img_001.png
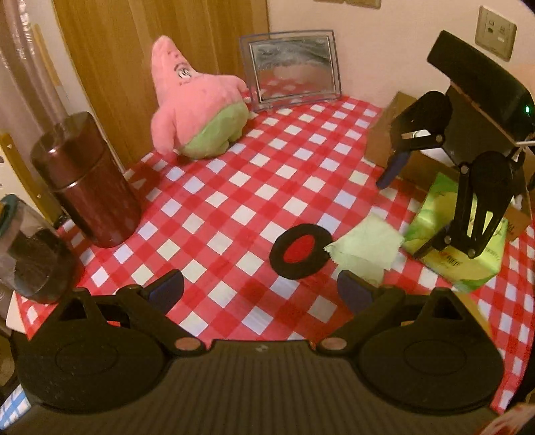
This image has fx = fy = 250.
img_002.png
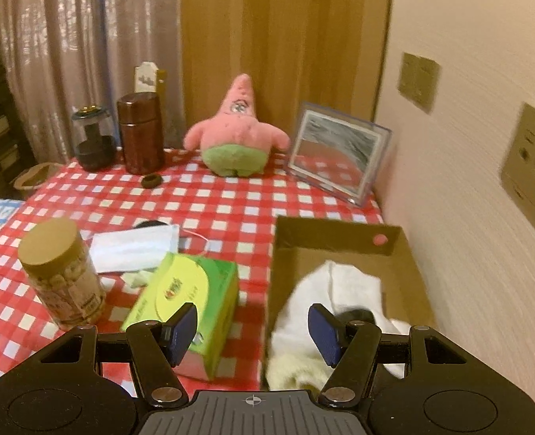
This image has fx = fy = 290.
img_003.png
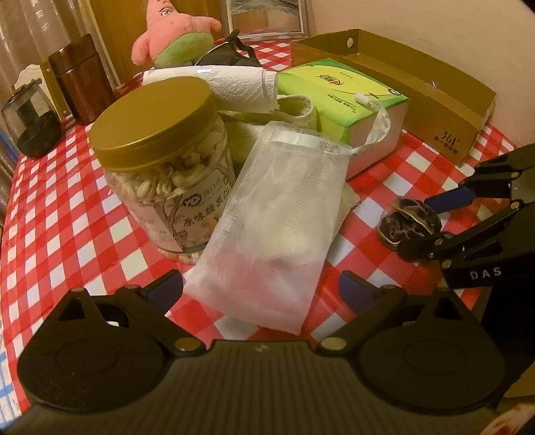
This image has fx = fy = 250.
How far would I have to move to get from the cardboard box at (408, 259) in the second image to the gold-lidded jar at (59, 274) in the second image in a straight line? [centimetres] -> 47.7
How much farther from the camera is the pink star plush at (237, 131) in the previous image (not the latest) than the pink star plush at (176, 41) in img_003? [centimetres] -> 19.3
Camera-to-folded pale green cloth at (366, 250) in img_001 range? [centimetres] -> 29.4
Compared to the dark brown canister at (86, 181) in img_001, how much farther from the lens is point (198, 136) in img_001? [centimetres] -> 12.1
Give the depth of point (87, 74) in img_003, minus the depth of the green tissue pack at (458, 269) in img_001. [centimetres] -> 13.3
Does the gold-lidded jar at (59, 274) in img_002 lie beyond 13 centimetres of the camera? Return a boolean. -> true
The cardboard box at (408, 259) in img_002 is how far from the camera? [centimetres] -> 41.0
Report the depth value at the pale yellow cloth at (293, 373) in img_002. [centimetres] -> 24.2
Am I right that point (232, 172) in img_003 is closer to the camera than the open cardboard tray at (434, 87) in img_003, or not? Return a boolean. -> true
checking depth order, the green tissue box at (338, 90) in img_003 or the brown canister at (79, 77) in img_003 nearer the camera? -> green tissue box
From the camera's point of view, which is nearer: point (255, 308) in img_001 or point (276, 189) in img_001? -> point (255, 308) in img_001
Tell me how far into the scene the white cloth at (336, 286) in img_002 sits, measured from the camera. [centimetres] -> 37.5
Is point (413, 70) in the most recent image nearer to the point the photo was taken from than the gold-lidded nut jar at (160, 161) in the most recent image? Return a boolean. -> false
